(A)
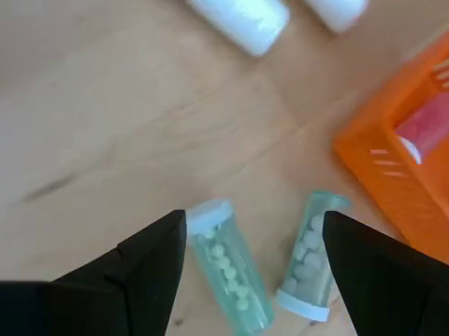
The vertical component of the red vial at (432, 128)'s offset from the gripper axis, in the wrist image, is 1.2 centimeters up.
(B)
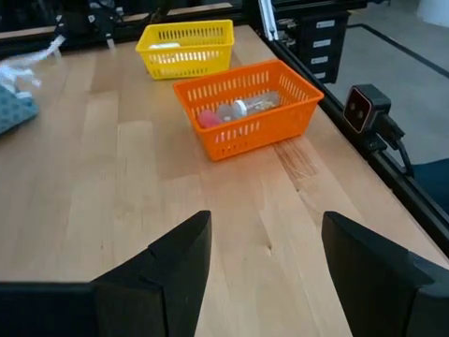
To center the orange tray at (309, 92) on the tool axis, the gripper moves 7.8 centimeters right and 2.1 centimeters up.
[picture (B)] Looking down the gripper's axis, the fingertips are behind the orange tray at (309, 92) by 28.3 centimeters.
